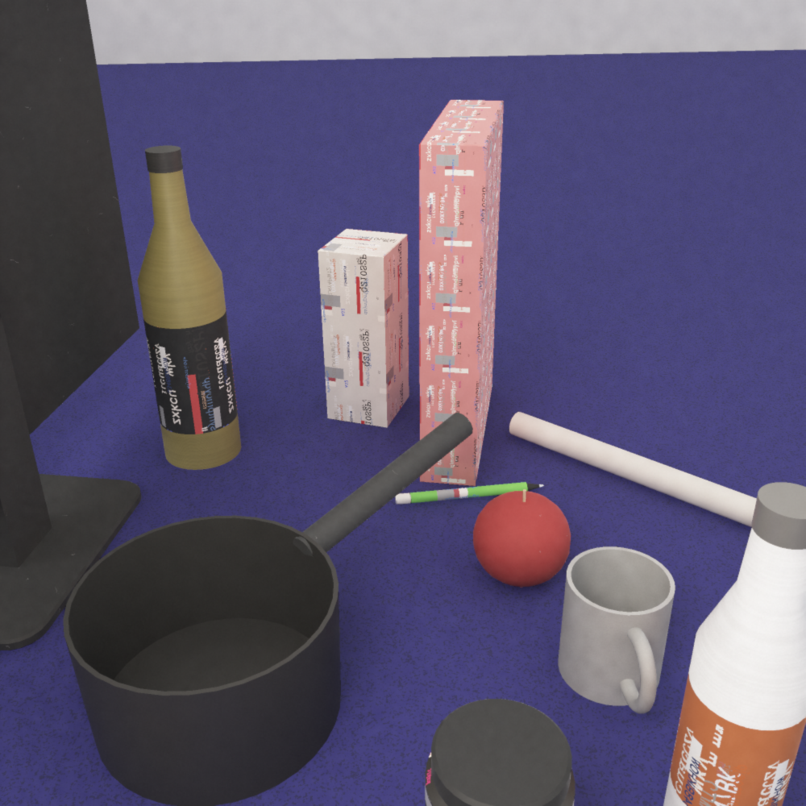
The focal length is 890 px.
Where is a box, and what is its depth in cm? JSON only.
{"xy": [459, 276], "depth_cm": 74.2}
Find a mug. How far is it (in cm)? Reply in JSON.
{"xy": [614, 635], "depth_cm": 57.1}
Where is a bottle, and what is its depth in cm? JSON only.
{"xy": [749, 670], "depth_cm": 42.7}
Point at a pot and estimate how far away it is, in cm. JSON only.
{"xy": [219, 633], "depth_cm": 65.9}
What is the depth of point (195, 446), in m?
0.857
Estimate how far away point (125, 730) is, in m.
0.511
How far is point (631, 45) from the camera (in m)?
3.727
